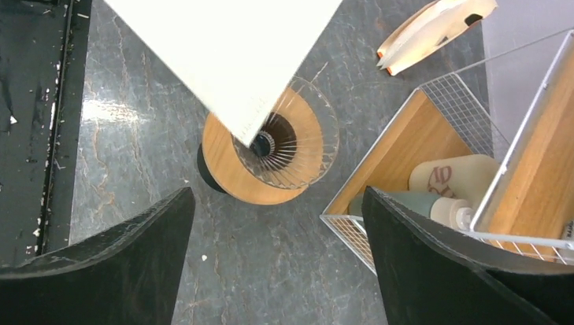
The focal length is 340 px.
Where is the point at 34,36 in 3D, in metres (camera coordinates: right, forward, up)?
(-0.291, 0.380, 0.145)

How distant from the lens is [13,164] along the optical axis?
0.359 m

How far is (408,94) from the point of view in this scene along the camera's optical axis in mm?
595

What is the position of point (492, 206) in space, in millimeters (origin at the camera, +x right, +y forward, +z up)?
(172, 285, -37)

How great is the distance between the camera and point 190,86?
12.5 centimetres

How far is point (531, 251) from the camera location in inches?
10.22

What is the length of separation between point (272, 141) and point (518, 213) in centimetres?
22.7

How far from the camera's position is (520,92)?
642mm

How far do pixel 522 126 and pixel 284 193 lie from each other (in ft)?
0.777

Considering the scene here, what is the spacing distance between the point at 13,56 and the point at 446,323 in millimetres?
476

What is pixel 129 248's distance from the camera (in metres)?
0.085

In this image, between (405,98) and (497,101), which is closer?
(405,98)

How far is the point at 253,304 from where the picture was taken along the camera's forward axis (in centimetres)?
44.6

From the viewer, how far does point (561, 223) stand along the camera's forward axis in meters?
0.312

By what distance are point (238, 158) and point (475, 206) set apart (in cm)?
25.8

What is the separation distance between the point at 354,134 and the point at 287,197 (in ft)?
0.833

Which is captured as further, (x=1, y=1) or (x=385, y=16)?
(x=385, y=16)

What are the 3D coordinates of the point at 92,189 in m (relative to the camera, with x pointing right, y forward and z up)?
(-0.225, 0.387, -0.031)

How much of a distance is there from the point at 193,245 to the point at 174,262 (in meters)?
0.321

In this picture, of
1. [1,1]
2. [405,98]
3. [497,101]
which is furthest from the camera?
[497,101]

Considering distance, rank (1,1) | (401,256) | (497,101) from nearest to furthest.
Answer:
(401,256)
(1,1)
(497,101)

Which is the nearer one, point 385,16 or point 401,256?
point 401,256

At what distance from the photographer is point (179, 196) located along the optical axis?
0.131 metres
